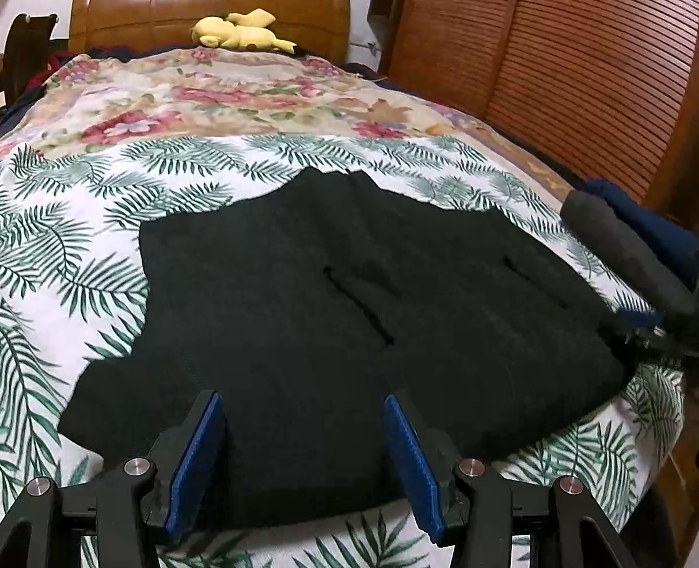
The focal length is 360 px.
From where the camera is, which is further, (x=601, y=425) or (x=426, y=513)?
(x=601, y=425)

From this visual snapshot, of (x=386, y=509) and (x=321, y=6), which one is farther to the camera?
(x=321, y=6)

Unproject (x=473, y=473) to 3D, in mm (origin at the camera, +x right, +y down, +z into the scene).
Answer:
(31, 45, 75)

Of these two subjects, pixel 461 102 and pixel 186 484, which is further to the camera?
pixel 461 102

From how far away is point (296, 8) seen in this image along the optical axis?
53.91 inches

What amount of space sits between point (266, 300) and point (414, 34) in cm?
155.1

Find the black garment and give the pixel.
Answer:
(336,308)

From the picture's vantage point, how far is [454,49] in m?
1.097

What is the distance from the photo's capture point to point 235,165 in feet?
1.364

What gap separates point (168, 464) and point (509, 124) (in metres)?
1.183

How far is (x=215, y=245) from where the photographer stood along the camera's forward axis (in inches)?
10.03

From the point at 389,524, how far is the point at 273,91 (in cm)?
96.8

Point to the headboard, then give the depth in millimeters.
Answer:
(209, 3), 1192 millimeters

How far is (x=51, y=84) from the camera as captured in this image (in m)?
0.753

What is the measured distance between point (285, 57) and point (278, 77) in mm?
335

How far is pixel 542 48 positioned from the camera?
0.778 m

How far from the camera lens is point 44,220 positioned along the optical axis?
259 millimetres

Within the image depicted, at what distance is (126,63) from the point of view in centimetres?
99.3

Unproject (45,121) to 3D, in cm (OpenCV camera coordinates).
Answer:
(-70.4, -41.0, 56.1)
